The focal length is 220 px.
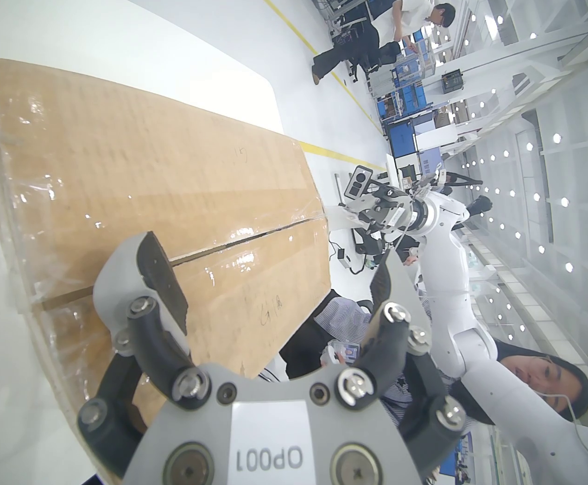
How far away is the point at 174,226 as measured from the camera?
0.458 ft

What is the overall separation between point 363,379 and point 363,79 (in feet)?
23.590

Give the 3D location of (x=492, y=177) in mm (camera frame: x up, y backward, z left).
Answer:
(1799, -6141, -5512)

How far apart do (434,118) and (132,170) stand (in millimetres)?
8641

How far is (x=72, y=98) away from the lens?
0.096 m

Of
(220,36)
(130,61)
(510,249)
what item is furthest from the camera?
(510,249)

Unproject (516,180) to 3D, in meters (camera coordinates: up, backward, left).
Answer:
(1.530, -5.482, -5.584)

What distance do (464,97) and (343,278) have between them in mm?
7060

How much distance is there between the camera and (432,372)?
0.246ft

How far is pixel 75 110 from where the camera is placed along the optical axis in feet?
0.317

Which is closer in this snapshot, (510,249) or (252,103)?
(252,103)

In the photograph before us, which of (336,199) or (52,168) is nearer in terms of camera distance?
(52,168)

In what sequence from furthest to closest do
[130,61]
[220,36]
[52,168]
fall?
1. [220,36]
2. [130,61]
3. [52,168]

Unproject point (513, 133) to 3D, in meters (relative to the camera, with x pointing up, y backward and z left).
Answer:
(2.774, -5.494, -5.619)

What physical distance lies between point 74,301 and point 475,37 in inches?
353.03

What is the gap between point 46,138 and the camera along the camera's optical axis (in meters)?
0.086

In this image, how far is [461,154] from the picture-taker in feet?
21.518

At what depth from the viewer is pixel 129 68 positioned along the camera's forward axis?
27.8 centimetres

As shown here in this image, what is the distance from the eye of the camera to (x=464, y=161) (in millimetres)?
6542

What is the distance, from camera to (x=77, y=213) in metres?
0.091

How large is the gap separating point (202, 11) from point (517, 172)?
294.27 inches

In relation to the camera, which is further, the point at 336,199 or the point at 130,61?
the point at 336,199

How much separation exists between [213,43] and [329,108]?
227.1 cm
